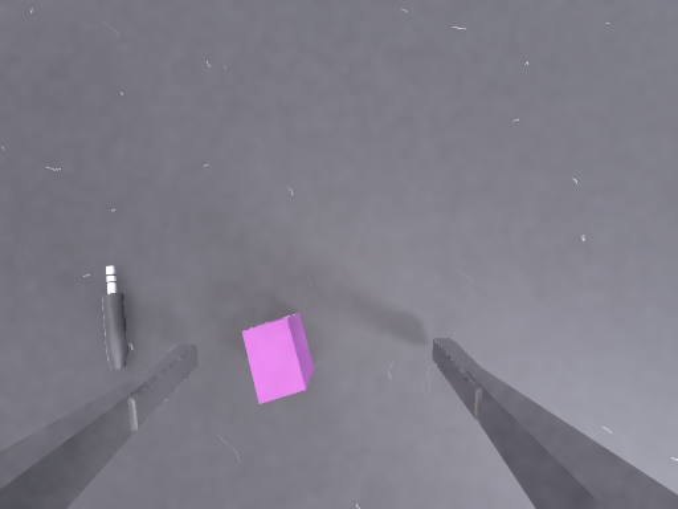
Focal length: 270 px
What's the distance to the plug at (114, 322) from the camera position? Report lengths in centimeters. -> 12.2 centimeters
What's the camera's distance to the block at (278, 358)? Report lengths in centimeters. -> 9.8 centimeters
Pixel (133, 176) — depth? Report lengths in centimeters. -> 13.9 centimeters
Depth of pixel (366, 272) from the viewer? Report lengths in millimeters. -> 130 millimeters
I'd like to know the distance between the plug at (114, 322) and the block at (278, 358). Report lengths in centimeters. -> 8.4 centimeters
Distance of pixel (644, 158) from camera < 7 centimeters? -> No
